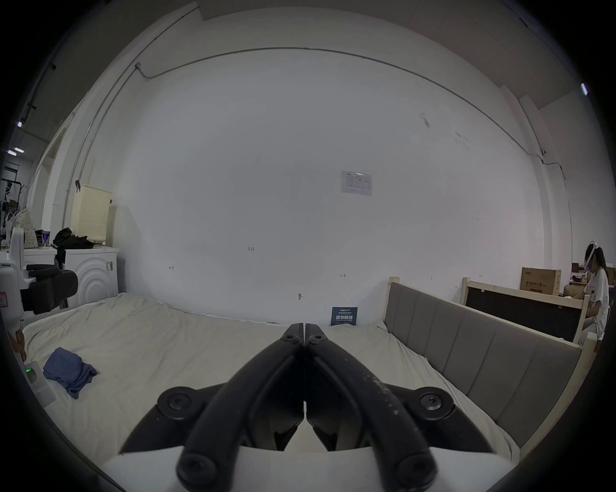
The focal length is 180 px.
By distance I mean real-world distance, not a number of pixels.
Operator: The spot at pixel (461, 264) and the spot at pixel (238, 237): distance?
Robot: I get 1823 mm.
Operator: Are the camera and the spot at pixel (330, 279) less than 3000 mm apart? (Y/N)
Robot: Y
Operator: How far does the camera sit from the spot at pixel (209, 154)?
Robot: I'd estimate 1128 mm.
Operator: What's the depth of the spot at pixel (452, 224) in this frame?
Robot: That's 1231 mm.
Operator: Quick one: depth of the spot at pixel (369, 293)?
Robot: 1183 mm.
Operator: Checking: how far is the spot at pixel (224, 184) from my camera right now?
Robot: I'd estimate 1138 mm.
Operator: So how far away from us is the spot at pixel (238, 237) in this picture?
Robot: It's roughly 1142 mm from the lens.
